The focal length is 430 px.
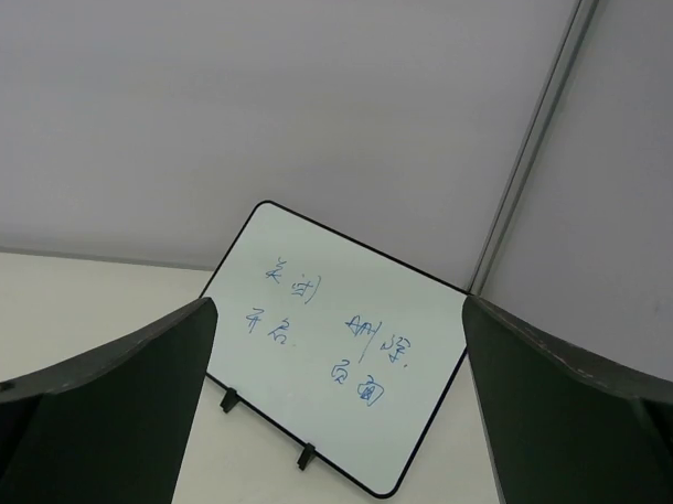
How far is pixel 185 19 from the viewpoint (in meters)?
0.628

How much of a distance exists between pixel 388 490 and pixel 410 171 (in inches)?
19.84

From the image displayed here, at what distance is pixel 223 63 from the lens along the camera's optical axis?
26.17 inches

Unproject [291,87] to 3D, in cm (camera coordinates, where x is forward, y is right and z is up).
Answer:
(68.3, -7.0, 26.0)

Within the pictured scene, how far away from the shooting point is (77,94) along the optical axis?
70.2cm

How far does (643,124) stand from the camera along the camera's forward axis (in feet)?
1.585

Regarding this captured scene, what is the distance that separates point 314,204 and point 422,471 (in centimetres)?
48.2

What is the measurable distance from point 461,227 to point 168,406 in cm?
78.2

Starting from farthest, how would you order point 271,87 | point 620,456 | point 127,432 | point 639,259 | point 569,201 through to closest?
1. point 271,87
2. point 569,201
3. point 639,259
4. point 127,432
5. point 620,456

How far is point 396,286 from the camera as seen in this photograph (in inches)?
24.89

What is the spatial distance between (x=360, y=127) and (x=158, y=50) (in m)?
0.332

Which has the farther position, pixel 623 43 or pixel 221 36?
pixel 221 36

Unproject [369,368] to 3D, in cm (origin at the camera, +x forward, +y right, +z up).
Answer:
(60.4, 4.6, -16.5)

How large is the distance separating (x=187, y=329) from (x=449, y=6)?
25.21 inches

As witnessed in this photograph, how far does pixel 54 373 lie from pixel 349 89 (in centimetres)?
66.4

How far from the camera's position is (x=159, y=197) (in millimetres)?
820

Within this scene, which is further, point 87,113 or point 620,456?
point 87,113

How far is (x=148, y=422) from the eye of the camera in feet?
0.329

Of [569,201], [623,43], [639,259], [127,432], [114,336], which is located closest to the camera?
[127,432]

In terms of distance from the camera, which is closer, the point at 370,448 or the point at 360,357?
the point at 370,448

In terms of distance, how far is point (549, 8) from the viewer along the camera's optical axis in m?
0.603

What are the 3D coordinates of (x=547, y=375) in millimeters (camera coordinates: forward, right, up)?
(88, 44, -26)

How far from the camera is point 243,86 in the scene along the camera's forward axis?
0.685 meters
